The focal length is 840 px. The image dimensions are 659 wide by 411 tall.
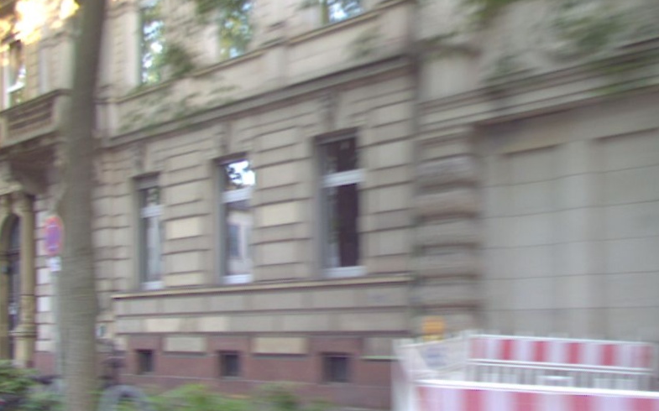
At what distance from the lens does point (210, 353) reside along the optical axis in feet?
47.1

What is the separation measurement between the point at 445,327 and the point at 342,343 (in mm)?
1969

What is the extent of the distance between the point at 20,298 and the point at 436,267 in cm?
1146

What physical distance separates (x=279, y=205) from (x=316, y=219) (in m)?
0.76

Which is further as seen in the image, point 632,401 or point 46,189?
point 46,189

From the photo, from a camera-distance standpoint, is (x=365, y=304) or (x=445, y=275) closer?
(x=445, y=275)

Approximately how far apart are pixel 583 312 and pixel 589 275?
1.42 feet

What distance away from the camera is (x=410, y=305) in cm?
1149

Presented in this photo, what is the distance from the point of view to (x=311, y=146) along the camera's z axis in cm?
1324

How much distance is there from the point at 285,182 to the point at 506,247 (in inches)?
161

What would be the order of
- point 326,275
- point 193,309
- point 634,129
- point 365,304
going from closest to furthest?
point 634,129, point 365,304, point 326,275, point 193,309

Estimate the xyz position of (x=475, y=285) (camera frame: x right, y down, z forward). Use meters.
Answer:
(1.94, 1.02, 10.95)

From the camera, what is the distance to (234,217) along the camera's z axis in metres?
15.6

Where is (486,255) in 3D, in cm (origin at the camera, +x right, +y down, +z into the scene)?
(210, 64, 1104)

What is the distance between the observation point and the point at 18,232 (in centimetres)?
2168

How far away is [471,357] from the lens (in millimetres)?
9889

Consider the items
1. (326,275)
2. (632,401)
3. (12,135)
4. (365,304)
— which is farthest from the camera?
(12,135)

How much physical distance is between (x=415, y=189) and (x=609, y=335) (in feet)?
11.0

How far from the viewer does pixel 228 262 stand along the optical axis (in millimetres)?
15052

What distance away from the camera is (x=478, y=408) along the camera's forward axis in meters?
5.55

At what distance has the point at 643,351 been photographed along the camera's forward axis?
9277 millimetres

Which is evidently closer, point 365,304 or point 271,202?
point 365,304

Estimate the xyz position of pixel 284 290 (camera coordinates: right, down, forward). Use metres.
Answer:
(-0.70, 1.30, 13.21)
